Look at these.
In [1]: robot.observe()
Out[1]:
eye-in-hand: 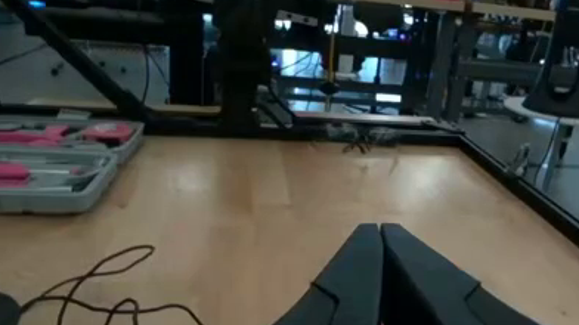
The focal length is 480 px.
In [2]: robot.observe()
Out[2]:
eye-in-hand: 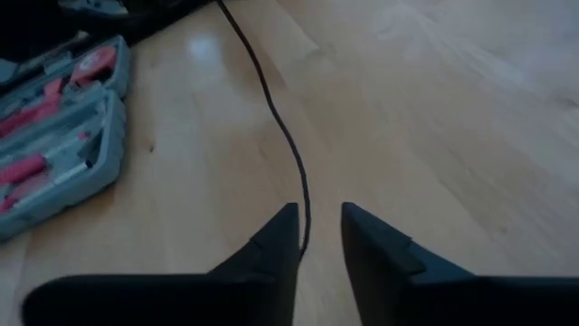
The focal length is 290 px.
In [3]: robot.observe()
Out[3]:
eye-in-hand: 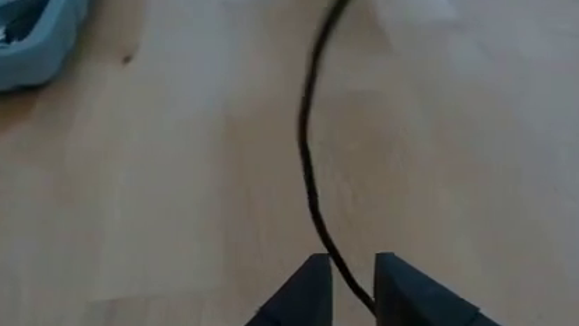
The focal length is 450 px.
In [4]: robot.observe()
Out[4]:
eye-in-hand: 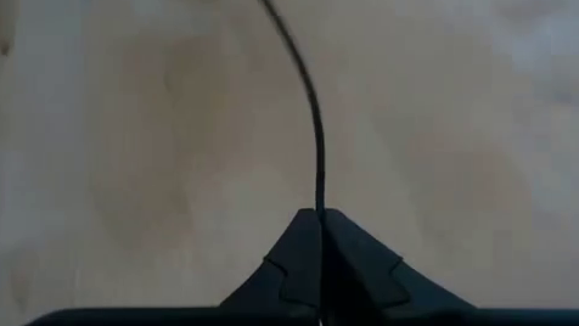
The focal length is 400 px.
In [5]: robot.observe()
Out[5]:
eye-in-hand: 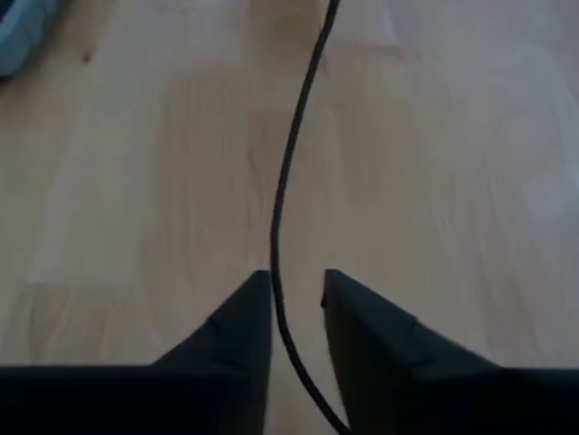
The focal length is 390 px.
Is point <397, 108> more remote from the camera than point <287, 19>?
No.
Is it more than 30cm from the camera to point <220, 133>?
No.
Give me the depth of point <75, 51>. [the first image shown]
Approximately 69.2cm.
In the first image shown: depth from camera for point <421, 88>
Approximately 277.1cm.
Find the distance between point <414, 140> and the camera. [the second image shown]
Approximately 18.3cm.
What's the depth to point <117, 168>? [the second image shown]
Approximately 25.0cm.
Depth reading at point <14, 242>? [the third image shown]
Approximately 16.3cm.
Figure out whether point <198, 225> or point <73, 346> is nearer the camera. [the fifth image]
Point <73, 346>.
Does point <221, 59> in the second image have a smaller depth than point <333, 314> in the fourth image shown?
No.
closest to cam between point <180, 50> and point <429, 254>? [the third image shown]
Point <429, 254>.
